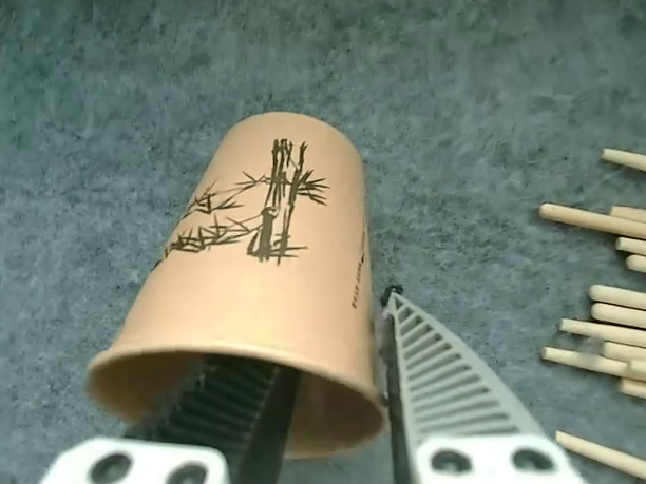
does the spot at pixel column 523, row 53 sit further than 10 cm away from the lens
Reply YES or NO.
YES
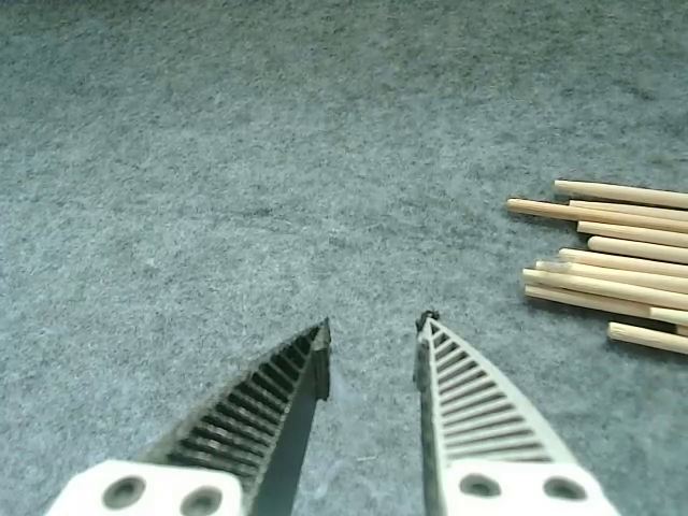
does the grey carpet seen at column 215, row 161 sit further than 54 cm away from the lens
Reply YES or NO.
NO
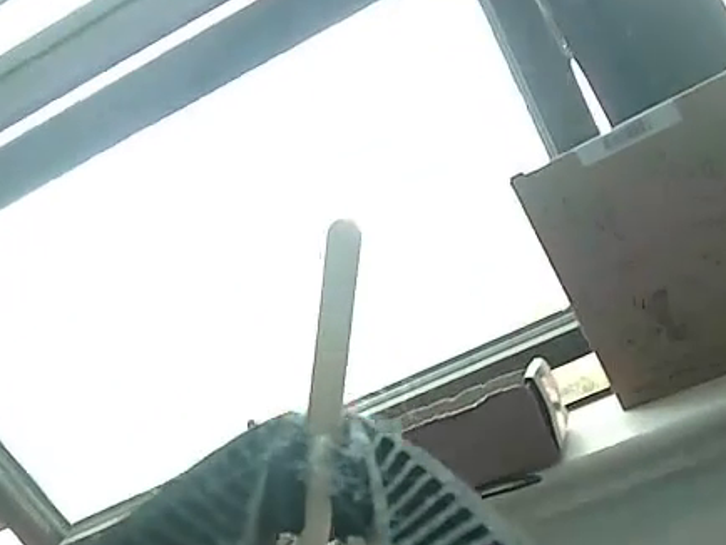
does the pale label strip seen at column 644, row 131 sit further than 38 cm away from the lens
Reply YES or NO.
YES
